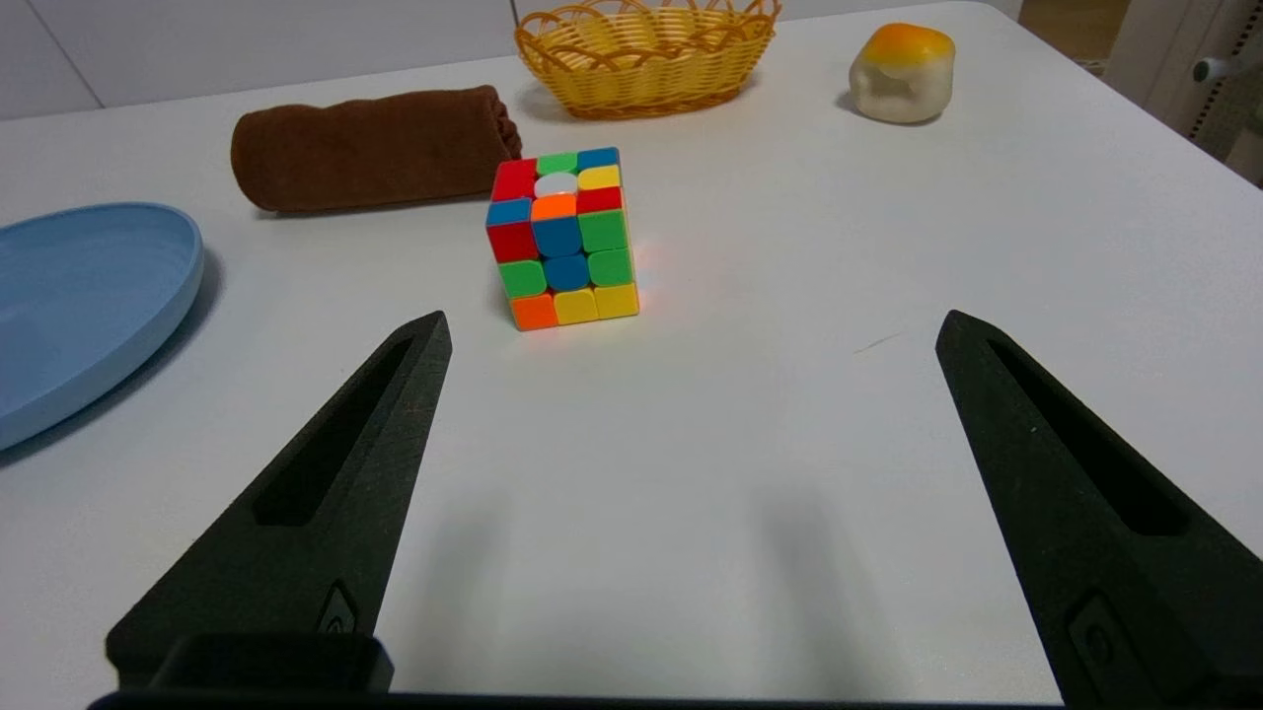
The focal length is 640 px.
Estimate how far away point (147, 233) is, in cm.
37.3
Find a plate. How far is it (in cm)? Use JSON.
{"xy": [103, 259], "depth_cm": 37.3}
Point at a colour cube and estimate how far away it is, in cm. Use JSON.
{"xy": [555, 213], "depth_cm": 25.7}
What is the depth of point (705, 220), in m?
0.345
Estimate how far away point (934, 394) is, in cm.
24.0
